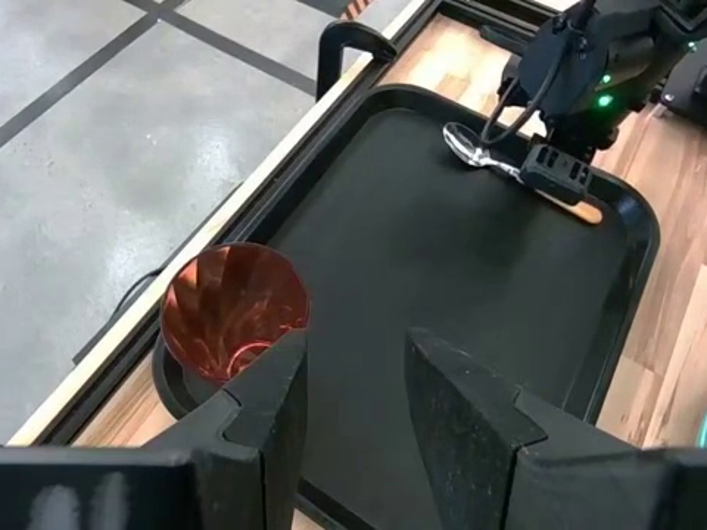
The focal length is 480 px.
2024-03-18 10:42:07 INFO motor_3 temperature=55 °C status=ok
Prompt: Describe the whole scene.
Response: A black tray sits on a table, with a reddish, see-through cup and a spoon on it. Dark gripper jaws reach in from the bottom of the view, and part of another robot arm with green lights is at the top right. A grey floor with dark lines is visible beyond the table.

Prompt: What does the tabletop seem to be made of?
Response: Light brown wood

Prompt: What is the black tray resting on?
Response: The wooden tabletop

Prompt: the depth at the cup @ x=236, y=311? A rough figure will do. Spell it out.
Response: thirty-four centimetres

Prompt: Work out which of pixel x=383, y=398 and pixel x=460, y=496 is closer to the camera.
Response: pixel x=460, y=496

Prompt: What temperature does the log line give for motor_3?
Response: The log line gives 55 °C for motor_3.

